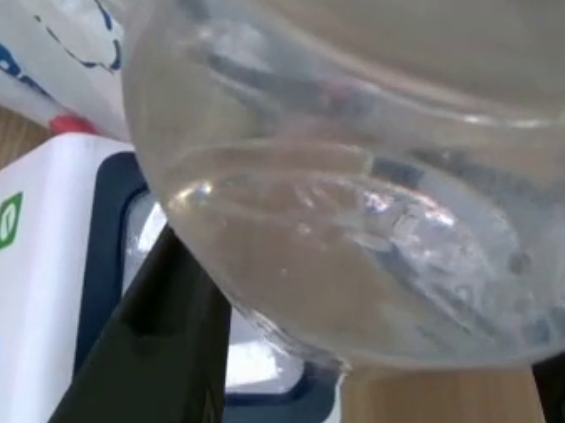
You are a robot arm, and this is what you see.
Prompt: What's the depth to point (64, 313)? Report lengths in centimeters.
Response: Around 17.0 cm.

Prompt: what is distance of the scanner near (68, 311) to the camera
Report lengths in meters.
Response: Around 0.170 m.

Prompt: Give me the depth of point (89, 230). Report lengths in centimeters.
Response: Around 17.9 cm.

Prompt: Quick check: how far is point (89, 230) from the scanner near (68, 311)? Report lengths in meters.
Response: Around 0.026 m.

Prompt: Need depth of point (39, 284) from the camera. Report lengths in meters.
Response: Around 0.172 m.

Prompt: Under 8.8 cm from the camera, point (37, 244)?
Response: No.

